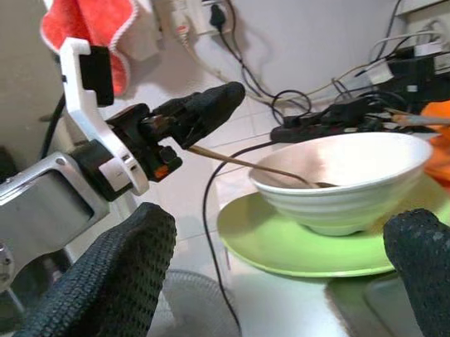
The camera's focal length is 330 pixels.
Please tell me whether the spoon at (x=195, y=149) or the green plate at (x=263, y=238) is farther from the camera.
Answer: green plate
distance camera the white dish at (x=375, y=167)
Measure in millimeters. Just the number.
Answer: 324
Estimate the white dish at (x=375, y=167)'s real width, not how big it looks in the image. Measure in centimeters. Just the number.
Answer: 11.9
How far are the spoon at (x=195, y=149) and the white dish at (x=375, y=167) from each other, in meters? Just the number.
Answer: 0.174
